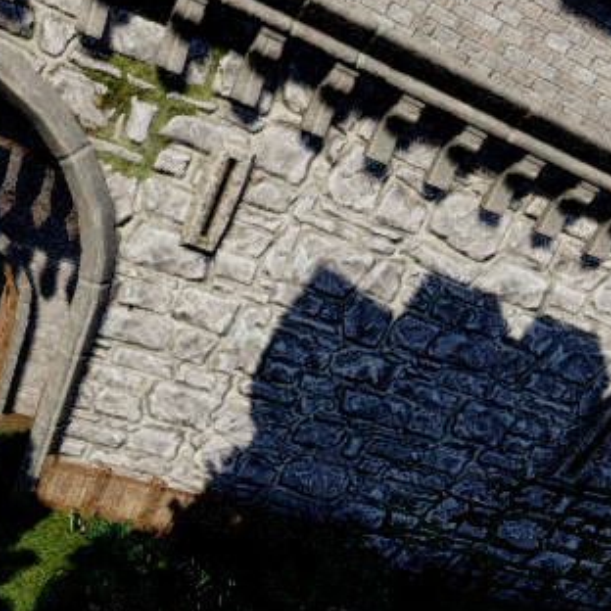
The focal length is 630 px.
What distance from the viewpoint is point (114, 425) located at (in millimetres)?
9875

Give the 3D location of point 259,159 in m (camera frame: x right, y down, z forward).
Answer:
(-0.69, -1.89, 8.88)

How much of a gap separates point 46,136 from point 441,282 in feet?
20.3

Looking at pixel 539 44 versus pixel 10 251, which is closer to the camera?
pixel 539 44

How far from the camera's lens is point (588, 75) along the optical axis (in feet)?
30.2

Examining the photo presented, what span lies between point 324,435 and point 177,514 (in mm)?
3019

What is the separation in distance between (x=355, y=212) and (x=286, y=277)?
1.31 m

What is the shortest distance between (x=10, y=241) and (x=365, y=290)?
6.10 m

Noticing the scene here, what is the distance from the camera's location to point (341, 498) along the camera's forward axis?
11.9 metres

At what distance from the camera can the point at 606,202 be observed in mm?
10674

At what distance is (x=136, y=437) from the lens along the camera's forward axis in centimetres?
1008

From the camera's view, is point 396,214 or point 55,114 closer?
point 55,114

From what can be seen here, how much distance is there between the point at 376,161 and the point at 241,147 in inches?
72.7

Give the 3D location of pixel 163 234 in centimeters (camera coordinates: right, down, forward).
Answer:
(-203, -97, 888)

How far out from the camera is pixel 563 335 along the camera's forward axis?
11547mm

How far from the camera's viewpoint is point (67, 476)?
32.3 ft

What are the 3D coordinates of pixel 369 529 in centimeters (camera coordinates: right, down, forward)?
(124, 451, 1240)

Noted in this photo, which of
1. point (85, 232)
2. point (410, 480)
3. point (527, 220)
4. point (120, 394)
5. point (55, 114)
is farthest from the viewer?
point (410, 480)

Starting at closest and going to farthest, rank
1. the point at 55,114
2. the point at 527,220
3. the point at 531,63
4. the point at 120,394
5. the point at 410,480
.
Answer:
the point at 55,114 < the point at 531,63 < the point at 120,394 < the point at 527,220 < the point at 410,480

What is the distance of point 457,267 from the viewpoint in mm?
10440

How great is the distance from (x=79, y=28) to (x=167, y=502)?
7366 millimetres

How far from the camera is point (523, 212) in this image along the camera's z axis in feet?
34.0
